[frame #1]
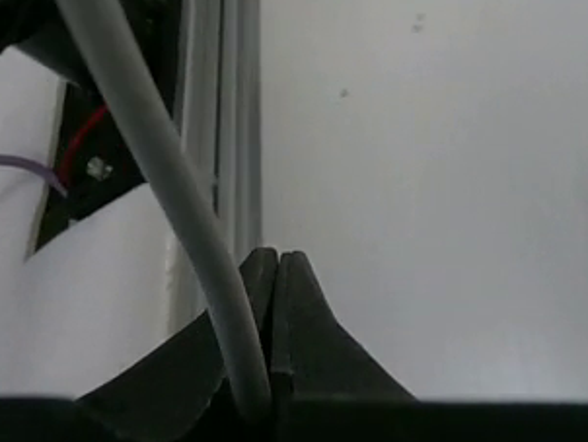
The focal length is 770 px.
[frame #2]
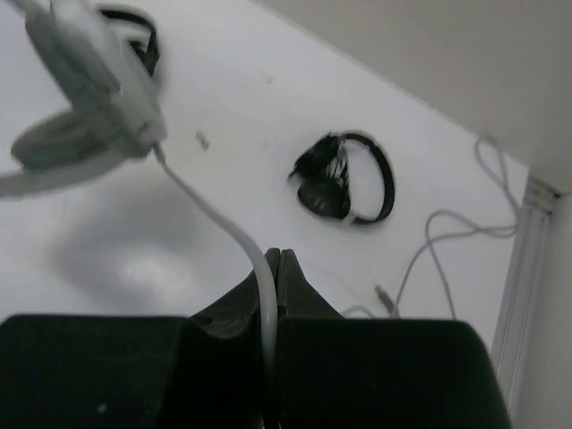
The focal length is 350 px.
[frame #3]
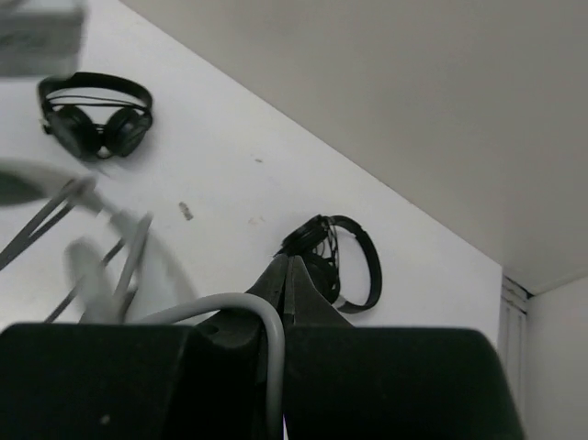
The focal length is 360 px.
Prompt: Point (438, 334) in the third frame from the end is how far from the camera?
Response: 0.235 m.

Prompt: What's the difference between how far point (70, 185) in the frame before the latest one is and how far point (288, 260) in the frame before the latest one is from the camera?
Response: 0.189 m.

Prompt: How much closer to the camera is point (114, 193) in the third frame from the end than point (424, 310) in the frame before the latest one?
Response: 0.160 m.

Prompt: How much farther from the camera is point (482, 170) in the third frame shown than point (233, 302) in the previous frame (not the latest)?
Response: 0.534 m.

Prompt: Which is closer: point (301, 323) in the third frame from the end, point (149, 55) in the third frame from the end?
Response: Point (301, 323) in the third frame from the end.

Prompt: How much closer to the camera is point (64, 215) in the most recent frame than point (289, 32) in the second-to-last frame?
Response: 0.211 m.

